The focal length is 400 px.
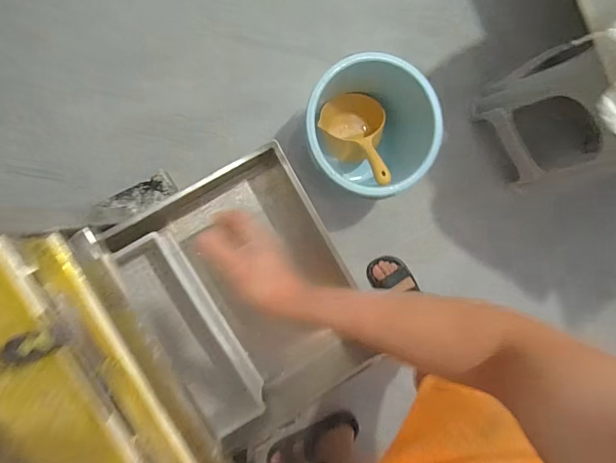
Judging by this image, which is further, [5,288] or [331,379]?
[331,379]

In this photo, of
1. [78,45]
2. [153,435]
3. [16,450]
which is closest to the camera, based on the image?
[16,450]

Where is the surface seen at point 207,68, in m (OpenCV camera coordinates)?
(-0.292, -0.478, 1.174)

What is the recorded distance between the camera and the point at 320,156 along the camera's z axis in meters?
0.89

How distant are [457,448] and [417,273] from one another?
737 mm

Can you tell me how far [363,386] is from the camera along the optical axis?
4.098 feet

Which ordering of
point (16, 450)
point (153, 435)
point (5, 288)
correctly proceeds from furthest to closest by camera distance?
point (153, 435) > point (5, 288) > point (16, 450)

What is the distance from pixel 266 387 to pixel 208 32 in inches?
41.32

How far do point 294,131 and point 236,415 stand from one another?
77.2 centimetres

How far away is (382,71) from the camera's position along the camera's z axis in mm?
1098

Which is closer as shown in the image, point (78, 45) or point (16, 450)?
point (16, 450)

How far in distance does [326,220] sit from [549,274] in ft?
2.90

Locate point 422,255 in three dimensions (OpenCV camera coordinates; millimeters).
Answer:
(385, 78, 1296)

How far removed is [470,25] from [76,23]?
3.792 ft

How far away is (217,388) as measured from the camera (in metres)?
1.10

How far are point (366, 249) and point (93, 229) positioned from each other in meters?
0.76

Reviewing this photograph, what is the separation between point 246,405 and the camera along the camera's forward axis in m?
0.98

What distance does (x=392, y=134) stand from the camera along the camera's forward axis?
1.14 metres

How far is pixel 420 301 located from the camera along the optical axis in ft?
1.29

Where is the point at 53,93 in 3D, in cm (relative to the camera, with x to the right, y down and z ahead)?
(-69.2, -37.7, 111.2)

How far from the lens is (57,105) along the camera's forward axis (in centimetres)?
111.8

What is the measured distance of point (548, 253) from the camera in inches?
56.07
